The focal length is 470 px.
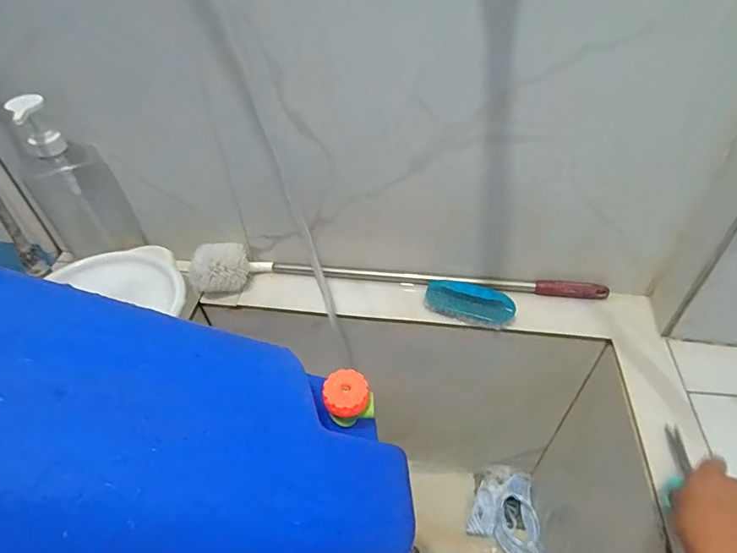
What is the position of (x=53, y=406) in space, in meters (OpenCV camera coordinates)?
(-0.161, 0.067, 0.247)

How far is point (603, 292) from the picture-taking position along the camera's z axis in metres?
0.66

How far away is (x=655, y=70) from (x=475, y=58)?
0.18 metres

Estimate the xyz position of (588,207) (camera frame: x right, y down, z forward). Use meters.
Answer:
(0.276, -0.086, 0.582)

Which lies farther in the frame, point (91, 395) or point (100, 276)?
point (100, 276)

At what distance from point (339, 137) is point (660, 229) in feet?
1.37

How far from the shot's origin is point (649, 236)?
1.938 ft

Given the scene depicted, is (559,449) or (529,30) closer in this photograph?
(529,30)

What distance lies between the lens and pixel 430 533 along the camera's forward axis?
832 mm

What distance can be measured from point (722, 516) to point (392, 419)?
0.59 metres

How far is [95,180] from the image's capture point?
2.084 feet

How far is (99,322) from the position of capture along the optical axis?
11.23 inches

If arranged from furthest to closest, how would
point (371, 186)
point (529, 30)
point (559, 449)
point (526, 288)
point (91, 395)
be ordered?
1. point (559, 449)
2. point (526, 288)
3. point (371, 186)
4. point (529, 30)
5. point (91, 395)

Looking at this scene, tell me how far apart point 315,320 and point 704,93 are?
1.790 feet

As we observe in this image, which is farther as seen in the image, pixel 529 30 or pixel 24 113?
pixel 24 113

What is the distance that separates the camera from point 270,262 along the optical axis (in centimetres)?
72.5

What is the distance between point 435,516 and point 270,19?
0.86m

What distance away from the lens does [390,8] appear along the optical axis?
48.4 cm

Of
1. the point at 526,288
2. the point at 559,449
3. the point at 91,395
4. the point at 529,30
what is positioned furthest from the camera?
the point at 559,449

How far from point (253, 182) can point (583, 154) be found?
1.375 ft

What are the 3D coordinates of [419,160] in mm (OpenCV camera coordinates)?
(63, -142, 575)

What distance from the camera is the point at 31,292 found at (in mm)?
276

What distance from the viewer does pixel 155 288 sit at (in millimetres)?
617
